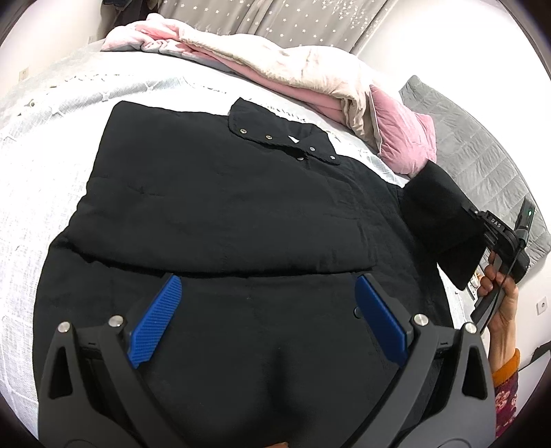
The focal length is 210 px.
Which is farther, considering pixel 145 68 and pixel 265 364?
pixel 145 68

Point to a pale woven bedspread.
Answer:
(44, 162)

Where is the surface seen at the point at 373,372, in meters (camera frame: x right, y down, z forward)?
(0.113, 0.161, 0.160)

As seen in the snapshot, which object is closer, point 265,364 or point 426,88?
point 265,364

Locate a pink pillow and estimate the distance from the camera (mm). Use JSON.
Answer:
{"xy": [402, 137], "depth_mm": 691}

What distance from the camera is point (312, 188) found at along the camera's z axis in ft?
1.021

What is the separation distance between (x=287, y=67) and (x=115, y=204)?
731 mm

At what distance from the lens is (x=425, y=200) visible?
0.367 meters

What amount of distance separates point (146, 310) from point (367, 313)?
0.104 m

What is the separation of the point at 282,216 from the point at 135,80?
0.382 meters

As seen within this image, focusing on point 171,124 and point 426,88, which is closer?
point 171,124

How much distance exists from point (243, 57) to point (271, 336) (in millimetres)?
768

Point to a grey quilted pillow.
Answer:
(481, 165)

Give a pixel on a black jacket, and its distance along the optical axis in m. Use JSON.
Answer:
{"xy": [220, 213], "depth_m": 0.207}

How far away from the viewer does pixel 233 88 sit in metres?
0.514

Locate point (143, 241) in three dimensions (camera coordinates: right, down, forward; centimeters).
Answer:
(-9.9, 1.7, 14.8)

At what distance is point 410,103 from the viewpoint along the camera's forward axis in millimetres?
1255

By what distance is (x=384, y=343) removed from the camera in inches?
2.72

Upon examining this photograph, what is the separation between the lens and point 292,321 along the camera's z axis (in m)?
0.174

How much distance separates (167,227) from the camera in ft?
0.546

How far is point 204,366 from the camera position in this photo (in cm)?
11.7
